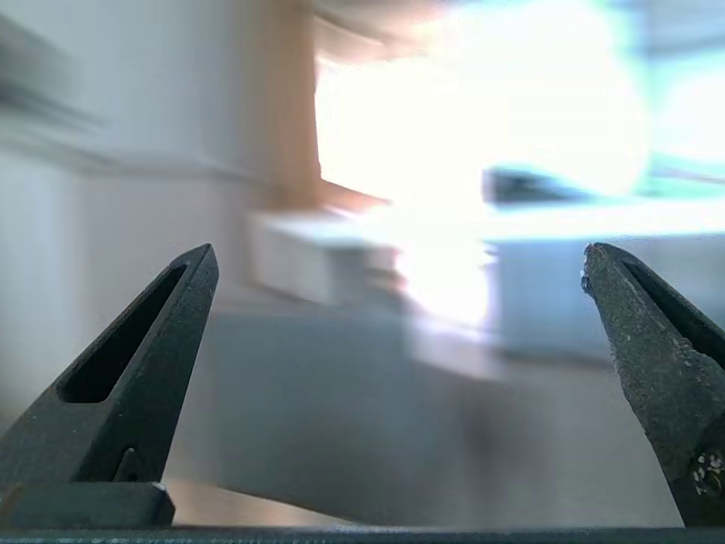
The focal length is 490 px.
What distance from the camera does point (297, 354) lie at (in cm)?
55.2

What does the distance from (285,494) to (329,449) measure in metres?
0.103

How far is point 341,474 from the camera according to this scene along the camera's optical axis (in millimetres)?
550

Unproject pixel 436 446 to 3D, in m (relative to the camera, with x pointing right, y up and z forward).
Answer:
(0.076, -0.177, 0.491)

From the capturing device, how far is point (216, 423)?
0.628m

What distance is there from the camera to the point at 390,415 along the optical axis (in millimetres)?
508

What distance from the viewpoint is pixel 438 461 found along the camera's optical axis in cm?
49.3

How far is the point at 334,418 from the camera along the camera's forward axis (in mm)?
542

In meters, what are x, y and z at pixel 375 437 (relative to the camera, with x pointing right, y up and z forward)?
(0.014, -0.177, 0.521)

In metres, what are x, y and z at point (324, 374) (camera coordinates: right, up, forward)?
(-0.042, -0.113, 0.539)

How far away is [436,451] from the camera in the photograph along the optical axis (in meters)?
0.492

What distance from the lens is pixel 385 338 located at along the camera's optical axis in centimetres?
49.6

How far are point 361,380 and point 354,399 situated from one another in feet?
0.082

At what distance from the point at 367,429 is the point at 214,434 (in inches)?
9.06

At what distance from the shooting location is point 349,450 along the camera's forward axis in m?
0.540
